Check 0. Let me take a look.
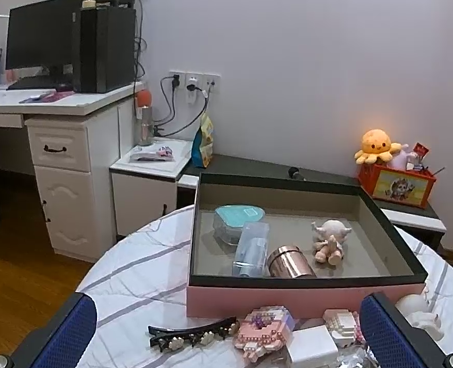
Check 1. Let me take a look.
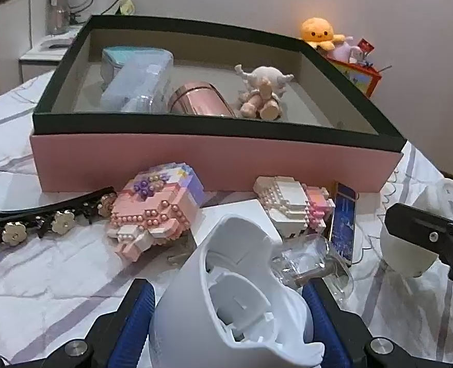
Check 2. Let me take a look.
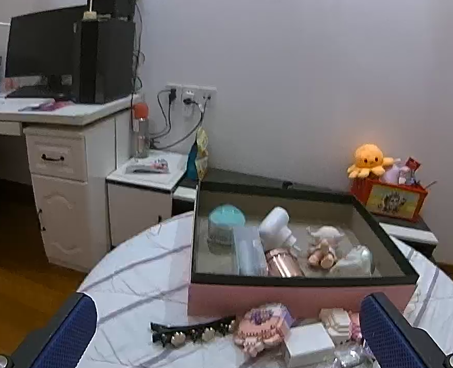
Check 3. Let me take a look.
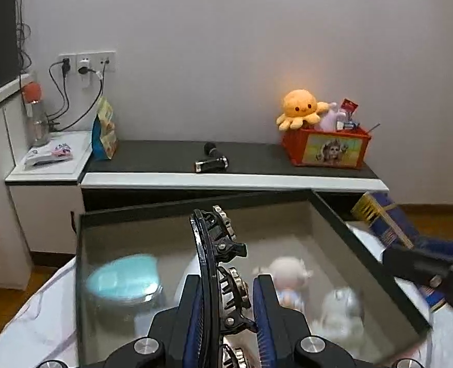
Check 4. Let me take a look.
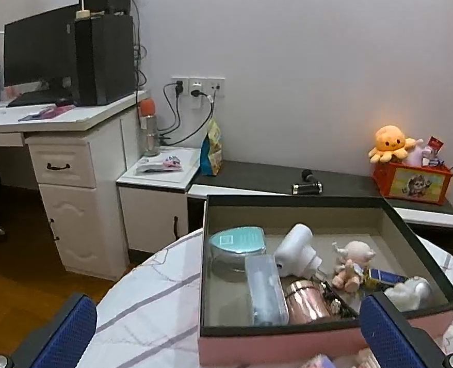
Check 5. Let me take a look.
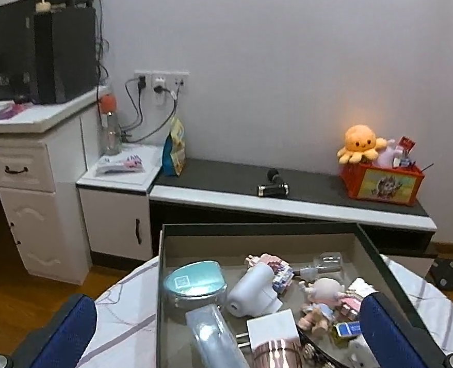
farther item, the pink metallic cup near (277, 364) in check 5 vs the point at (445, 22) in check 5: The point at (445, 22) in check 5
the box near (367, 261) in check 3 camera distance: 11.7 inches
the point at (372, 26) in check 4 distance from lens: 45.2 inches
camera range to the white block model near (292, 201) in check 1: 7.9 inches
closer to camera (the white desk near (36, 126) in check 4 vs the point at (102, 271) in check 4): The white desk near (36, 126) in check 4
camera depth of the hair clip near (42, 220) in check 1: 6.3 inches
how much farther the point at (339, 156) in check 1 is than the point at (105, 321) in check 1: 5.7 inches
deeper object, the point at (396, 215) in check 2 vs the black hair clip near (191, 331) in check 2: The point at (396, 215) in check 2
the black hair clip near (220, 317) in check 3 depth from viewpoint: 4.0 inches
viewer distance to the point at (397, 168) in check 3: 63.3 inches
